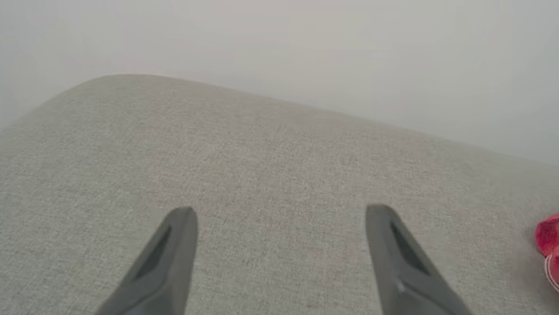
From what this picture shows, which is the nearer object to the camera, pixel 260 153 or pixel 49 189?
pixel 49 189

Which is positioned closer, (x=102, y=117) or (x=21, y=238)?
(x=21, y=238)

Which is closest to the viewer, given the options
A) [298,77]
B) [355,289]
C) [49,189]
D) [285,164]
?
[355,289]

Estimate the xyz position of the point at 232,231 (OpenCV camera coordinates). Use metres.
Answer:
(-0.033, 0.052, 0.304)

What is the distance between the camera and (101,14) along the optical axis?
69.0 cm

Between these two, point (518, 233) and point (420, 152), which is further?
point (420, 152)

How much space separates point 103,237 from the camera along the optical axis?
0.29 meters

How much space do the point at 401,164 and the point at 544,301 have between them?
0.524 ft

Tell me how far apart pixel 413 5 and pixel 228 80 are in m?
0.31

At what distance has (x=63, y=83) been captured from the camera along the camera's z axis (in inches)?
30.77

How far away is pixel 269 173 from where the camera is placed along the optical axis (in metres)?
0.36

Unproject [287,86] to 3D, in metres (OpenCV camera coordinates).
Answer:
(0.013, -0.117, 0.707)

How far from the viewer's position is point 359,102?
2.296ft

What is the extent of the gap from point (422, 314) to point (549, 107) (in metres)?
0.71

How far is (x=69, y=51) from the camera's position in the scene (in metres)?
0.74

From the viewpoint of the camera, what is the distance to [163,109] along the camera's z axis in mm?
448

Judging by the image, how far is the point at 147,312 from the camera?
78 millimetres

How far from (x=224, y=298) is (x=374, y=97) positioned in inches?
19.84

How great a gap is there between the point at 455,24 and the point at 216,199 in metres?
0.47

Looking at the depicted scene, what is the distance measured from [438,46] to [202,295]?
0.53 metres

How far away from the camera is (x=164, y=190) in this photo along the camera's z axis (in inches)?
13.01

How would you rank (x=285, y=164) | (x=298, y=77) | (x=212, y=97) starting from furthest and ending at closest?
(x=298, y=77) > (x=212, y=97) > (x=285, y=164)

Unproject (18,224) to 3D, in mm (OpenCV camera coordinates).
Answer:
(-175, 45, 289)
